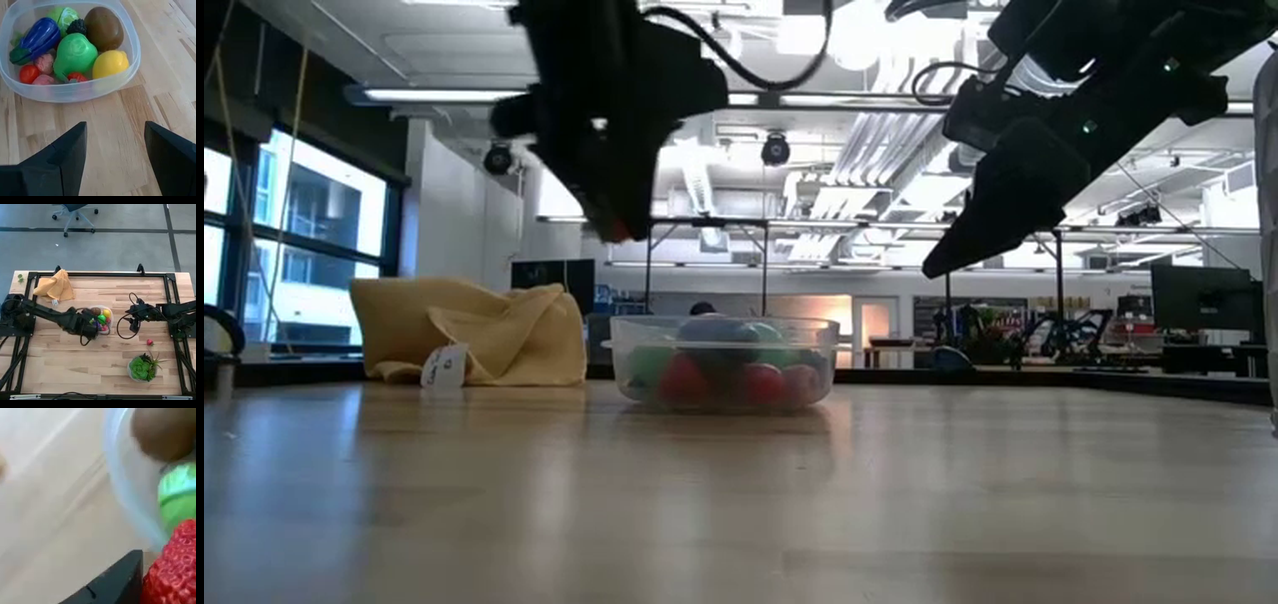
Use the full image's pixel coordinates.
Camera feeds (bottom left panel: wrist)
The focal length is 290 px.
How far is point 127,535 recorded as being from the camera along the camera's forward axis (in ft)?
0.786

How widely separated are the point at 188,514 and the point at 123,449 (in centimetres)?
10.0

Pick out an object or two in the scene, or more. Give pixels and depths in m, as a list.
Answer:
- tupperware (146, 512): 0.236 m
- brown kiwi (175, 414): 0.186 m
- red seeded strawberry (189, 578): 0.083 m

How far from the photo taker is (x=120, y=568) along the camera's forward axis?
0.085 metres

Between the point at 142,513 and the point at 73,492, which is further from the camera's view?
the point at 73,492

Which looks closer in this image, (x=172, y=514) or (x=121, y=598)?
(x=121, y=598)

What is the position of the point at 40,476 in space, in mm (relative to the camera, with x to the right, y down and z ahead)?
(-51, -27, 286)

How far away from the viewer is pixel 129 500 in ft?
0.800

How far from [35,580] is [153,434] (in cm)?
16.4

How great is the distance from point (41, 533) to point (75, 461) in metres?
0.071

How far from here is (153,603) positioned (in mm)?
86

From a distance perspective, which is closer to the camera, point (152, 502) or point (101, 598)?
point (101, 598)

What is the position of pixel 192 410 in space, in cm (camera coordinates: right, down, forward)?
(6.1, -6.3, 18.4)

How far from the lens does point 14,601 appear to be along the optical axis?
27.8cm

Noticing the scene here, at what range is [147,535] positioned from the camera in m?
0.231

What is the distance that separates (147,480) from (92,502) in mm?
52

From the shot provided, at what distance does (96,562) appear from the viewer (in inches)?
9.77

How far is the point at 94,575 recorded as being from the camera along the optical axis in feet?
0.812
